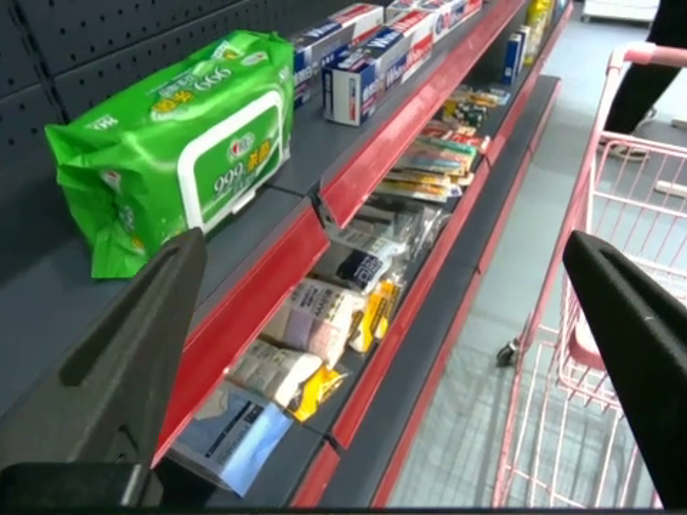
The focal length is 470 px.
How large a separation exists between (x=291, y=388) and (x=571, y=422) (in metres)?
0.877

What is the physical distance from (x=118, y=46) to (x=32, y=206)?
0.841ft

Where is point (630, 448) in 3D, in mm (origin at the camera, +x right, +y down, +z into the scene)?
(719, 479, 1167)

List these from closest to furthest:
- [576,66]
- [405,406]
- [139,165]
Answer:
1. [139,165]
2. [405,406]
3. [576,66]

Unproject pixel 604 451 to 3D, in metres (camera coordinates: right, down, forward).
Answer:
(0.653, 0.485, 1.165)

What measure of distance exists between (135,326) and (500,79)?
1631mm

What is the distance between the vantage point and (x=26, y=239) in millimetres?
395

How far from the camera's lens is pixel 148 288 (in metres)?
0.110

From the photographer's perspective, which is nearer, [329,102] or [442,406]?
[329,102]

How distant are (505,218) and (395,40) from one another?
127.7 cm

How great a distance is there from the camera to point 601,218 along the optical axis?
5.726 ft

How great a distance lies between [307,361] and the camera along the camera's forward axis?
738 mm

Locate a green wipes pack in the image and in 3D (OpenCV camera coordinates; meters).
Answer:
(182,136), at (-0.101, -0.075, 0.301)

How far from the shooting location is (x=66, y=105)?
54.2cm

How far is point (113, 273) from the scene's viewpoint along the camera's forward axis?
1.111 feet

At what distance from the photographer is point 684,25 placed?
1505mm

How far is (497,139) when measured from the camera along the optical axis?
128.7 centimetres

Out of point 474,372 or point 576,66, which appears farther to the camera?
point 576,66
